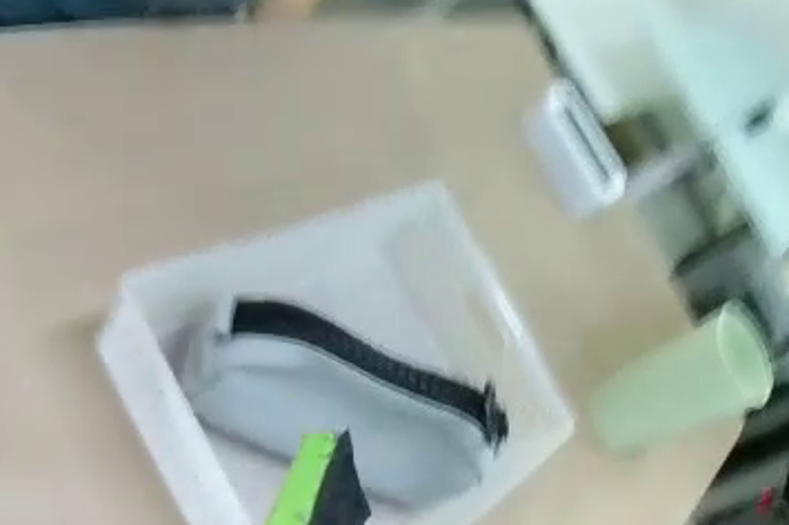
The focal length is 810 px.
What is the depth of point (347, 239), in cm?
55.0
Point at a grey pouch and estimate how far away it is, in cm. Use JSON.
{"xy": [274, 374], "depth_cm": 43.6}
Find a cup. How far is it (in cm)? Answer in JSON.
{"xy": [707, 374], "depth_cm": 64.8}
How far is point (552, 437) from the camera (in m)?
0.558
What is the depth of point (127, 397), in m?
0.405
